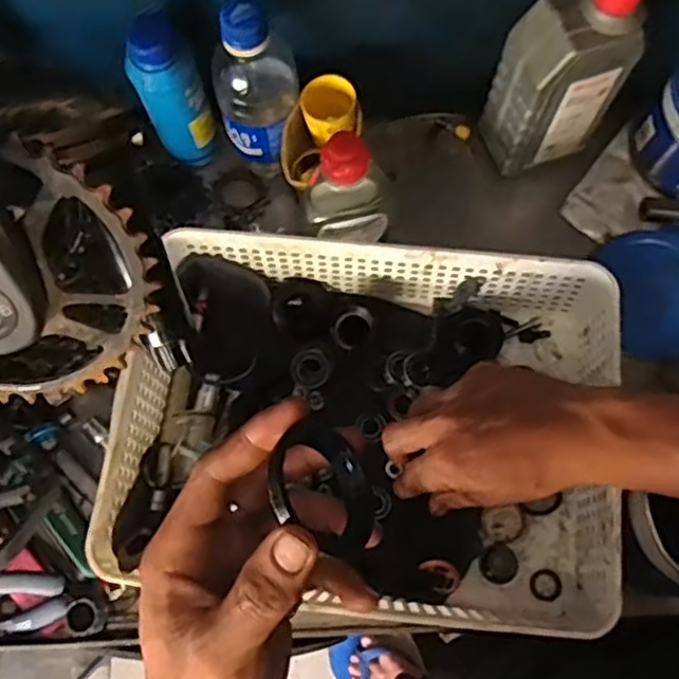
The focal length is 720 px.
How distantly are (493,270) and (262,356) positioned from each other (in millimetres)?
185

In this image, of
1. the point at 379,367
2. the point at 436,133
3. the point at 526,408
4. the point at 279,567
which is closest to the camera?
the point at 279,567

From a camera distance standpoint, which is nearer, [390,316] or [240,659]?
[240,659]

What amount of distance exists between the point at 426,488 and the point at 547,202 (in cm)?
31.0

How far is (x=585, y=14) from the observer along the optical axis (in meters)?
0.47

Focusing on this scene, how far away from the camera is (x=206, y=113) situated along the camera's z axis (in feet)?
1.86

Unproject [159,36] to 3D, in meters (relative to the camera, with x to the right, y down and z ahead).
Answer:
(-0.120, -0.201, 0.475)

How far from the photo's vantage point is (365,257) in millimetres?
521

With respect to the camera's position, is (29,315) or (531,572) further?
(531,572)

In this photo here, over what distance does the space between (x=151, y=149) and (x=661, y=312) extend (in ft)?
1.45

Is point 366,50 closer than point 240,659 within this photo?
No

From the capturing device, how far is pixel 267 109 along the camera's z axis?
52.1 centimetres

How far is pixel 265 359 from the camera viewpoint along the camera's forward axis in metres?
0.55

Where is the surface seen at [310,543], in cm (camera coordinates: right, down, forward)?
(-1.1, 7.8, 27.2)

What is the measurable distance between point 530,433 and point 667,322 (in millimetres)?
222

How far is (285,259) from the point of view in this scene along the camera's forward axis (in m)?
0.54

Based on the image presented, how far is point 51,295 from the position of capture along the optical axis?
309mm

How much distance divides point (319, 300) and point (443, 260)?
106 millimetres

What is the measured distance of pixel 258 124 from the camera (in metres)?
0.53

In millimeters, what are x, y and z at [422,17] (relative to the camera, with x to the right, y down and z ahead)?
(63, -244, 543)

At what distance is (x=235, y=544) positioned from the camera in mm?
335

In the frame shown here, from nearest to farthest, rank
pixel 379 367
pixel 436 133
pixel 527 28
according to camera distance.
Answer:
pixel 527 28, pixel 379 367, pixel 436 133

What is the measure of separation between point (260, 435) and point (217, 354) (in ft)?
0.86
